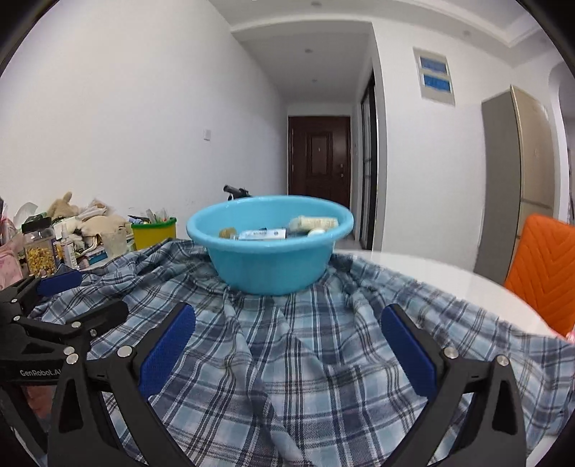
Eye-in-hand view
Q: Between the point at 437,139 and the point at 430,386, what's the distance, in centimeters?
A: Approx. 180.8cm.
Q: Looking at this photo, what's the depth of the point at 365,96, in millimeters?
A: Approx. 2371mm.
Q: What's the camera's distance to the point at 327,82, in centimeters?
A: Approx. 266.4cm.
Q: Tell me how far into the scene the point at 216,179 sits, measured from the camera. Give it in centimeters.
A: Approx. 157.7cm.
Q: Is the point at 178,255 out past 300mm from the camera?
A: Yes.
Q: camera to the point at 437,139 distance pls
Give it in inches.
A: Approx. 48.9in.
